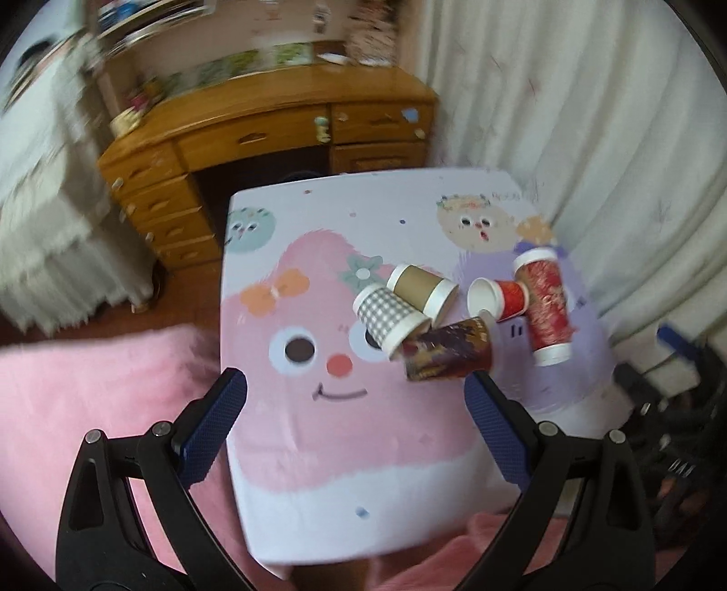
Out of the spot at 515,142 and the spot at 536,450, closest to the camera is the spot at 536,450.
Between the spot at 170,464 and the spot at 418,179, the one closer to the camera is the spot at 170,464.
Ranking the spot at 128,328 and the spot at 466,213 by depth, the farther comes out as the spot at 128,328.
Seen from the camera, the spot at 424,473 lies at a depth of 11.7 inches.
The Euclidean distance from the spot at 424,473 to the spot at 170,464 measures 13.4 inches.
